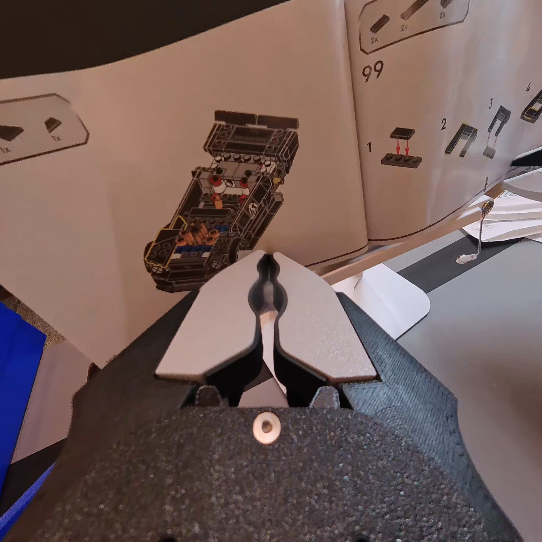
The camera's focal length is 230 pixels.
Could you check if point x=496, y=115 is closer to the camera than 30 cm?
yes
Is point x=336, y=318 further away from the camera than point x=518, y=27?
no
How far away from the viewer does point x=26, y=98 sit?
8.0 cm
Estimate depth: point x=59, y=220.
9.4 cm
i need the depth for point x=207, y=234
11.9 cm
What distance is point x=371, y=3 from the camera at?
10.1 cm
